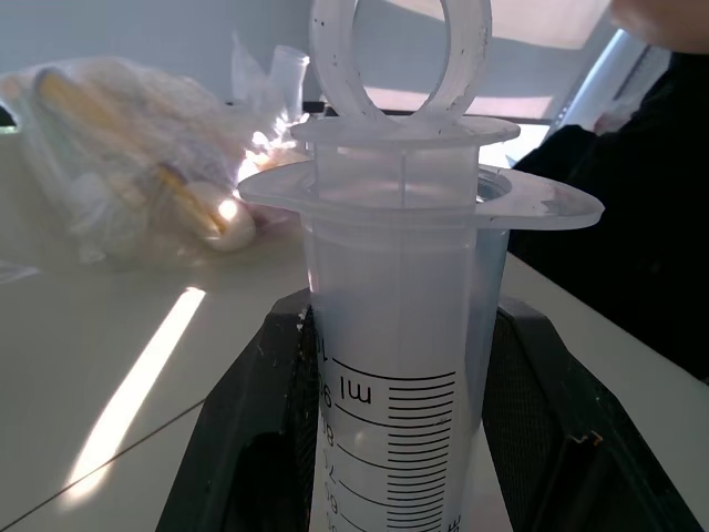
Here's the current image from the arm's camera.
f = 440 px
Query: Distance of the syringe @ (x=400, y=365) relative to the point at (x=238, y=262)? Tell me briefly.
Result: About 382 mm, straight-line.
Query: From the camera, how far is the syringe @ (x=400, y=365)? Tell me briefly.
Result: Around 75 mm.
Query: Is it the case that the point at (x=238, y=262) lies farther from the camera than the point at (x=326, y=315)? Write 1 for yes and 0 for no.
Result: 1
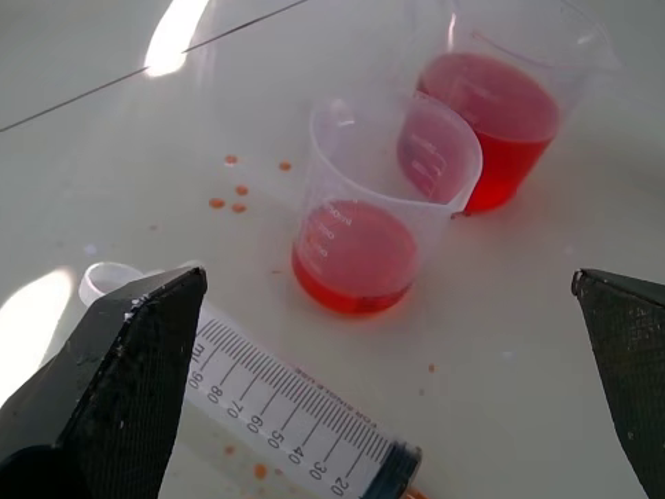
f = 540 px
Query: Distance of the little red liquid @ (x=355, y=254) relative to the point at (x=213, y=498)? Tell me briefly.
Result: About 115 mm, straight-line.
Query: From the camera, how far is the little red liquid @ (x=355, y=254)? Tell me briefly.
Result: Around 246 mm.
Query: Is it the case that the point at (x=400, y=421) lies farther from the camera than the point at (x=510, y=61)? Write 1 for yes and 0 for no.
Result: 0
